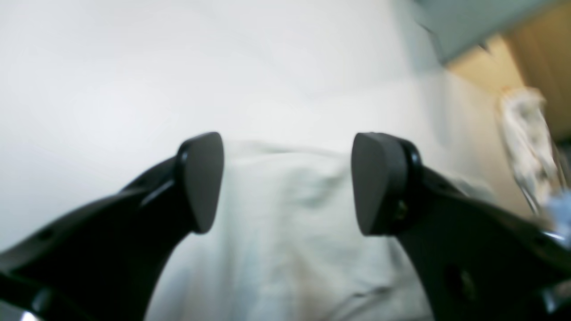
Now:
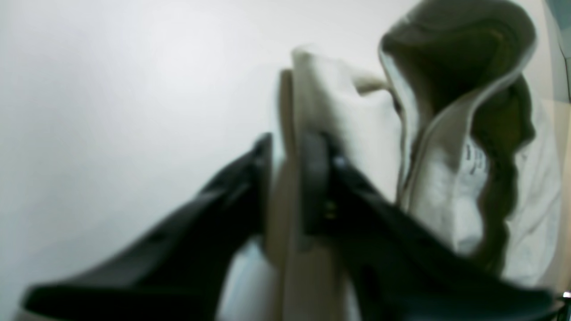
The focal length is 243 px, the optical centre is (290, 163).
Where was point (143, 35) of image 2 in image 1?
out of view
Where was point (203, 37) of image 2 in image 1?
[28, 145]
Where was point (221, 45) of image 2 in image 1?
[45, 145]
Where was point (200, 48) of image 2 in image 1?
[26, 153]
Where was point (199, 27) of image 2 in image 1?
[23, 139]
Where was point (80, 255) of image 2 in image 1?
out of view
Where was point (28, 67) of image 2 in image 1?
out of view
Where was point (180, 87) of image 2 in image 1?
[15, 183]
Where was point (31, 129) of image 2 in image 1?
out of view
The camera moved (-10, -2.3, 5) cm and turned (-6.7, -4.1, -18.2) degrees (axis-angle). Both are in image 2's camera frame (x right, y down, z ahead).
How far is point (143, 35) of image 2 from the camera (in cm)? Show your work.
Same point in image 1: out of view, so can't triangulate
Depth by eye ≈ 9.2 cm
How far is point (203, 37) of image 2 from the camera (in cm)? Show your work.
Same point in image 1: (28, 145)
Lens distortion: too large to triangulate
Depth by eye ≈ 10.3 cm
